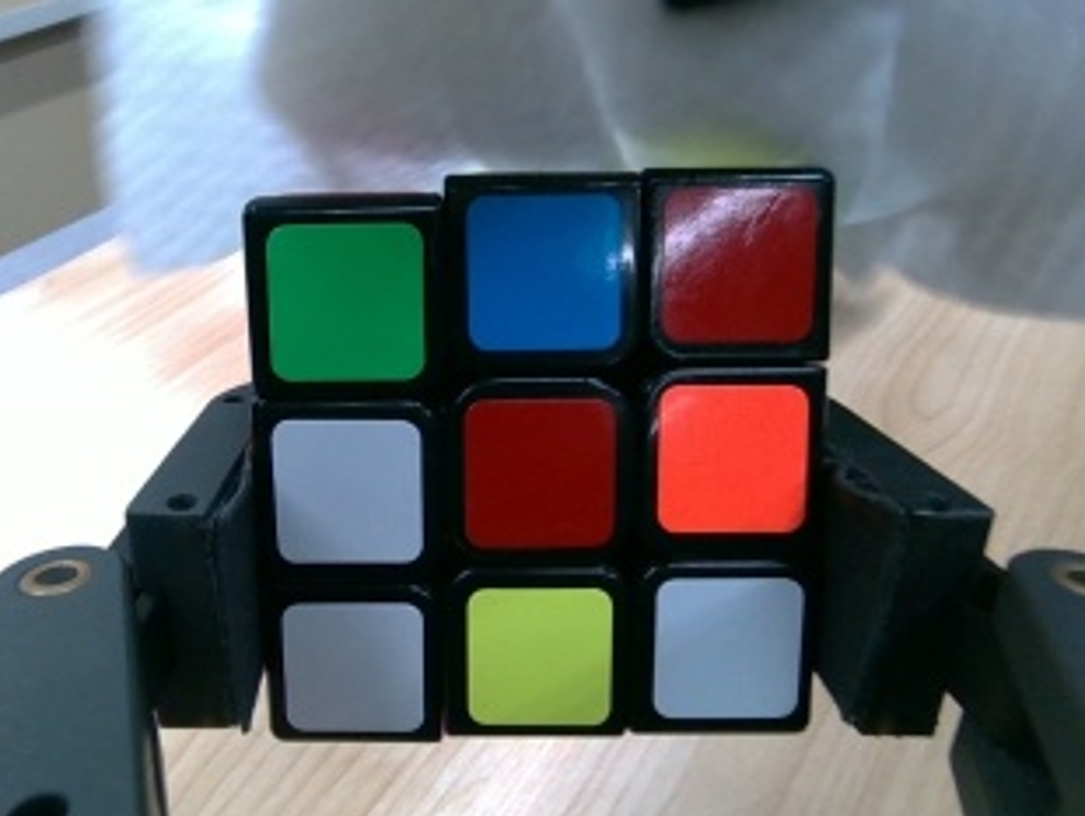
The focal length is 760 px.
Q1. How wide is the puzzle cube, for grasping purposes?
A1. approximately 6.1 cm

